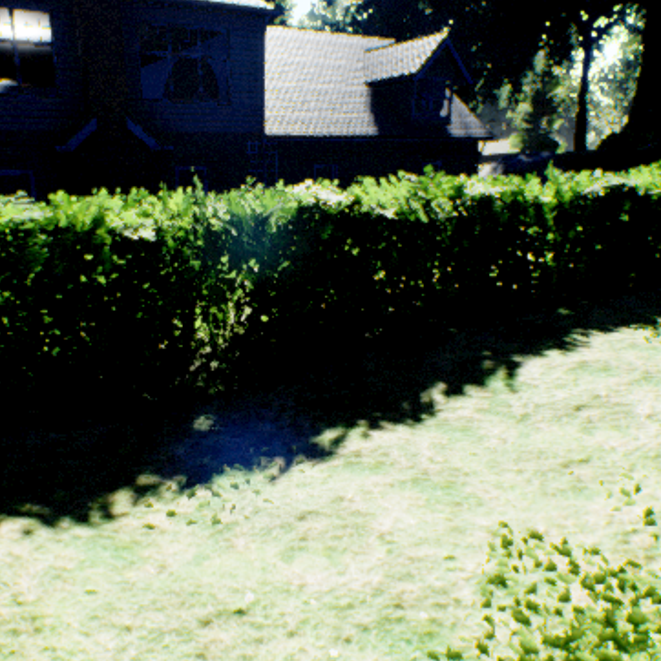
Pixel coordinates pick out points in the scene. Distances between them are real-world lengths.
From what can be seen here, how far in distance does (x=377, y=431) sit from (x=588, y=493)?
2080 mm

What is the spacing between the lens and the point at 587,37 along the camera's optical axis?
143 feet

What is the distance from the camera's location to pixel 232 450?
6236 millimetres

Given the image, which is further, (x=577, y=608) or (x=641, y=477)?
(x=641, y=477)

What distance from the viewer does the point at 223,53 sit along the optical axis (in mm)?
19029

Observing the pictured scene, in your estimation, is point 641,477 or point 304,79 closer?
point 641,477

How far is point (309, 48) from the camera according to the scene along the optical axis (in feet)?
75.5

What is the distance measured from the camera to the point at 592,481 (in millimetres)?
5975

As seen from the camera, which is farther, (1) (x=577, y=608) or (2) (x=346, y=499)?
(2) (x=346, y=499)

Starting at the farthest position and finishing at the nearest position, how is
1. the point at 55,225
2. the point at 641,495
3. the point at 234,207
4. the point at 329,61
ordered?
the point at 329,61
the point at 234,207
the point at 55,225
the point at 641,495

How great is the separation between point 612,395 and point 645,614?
4.20 metres

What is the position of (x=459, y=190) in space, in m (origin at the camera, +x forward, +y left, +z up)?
(9.72, -1.97, 2.23)

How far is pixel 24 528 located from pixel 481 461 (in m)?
4.37

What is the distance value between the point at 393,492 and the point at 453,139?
1976 cm

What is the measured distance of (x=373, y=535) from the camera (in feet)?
15.6

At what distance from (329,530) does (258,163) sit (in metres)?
15.3

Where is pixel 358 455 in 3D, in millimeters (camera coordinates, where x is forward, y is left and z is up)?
(6177, -251, -1304)

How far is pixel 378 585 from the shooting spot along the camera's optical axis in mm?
4212

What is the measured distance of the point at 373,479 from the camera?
5624mm

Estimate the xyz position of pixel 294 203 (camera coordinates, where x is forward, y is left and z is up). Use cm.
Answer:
(775, 52, 168)

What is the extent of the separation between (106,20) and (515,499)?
47.7 feet

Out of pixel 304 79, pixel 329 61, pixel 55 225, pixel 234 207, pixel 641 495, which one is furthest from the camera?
pixel 329 61

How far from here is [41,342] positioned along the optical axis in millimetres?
5913
